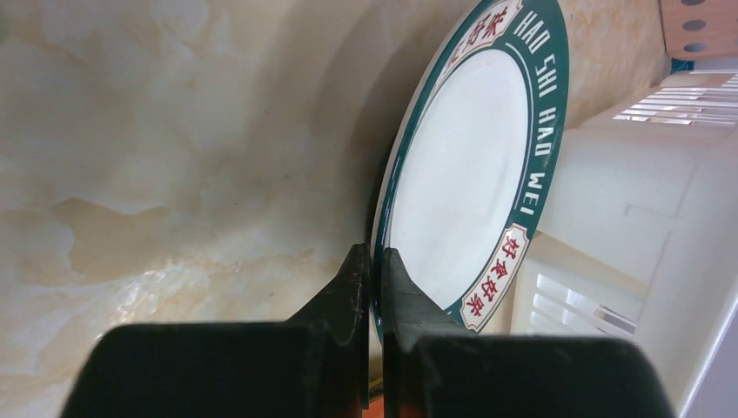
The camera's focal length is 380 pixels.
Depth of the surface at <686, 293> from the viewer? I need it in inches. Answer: approx. 8.6 in
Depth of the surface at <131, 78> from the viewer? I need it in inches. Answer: approx. 4.6 in
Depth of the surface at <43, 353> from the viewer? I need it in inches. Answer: approx. 4.9 in
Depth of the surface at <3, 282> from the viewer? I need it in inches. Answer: approx. 4.4 in
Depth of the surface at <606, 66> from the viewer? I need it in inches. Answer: approx. 13.9 in
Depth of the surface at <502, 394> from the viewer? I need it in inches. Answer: approx. 1.2 in
